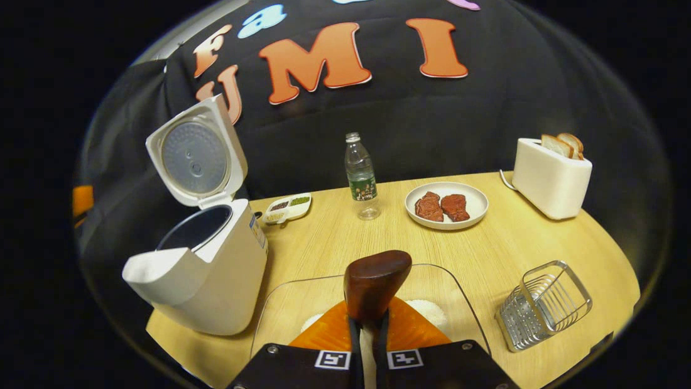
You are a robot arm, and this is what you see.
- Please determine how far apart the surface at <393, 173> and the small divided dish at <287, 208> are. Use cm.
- The distance separating the surface at <393, 173> and the small divided dish at <287, 208> is roughly 38.5 cm.
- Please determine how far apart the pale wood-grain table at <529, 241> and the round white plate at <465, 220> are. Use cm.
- The distance separating the pale wood-grain table at <529, 241> and the round white plate at <465, 220> is roughly 15.3 cm.
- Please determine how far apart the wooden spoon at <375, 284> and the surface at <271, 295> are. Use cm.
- The distance separating the wooden spoon at <375, 284> and the surface at <271, 295> is roughly 34.8 cm.
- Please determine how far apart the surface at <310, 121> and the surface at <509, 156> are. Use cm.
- The distance separating the surface at <310, 121> and the surface at <509, 156> is roughly 72.0 cm.
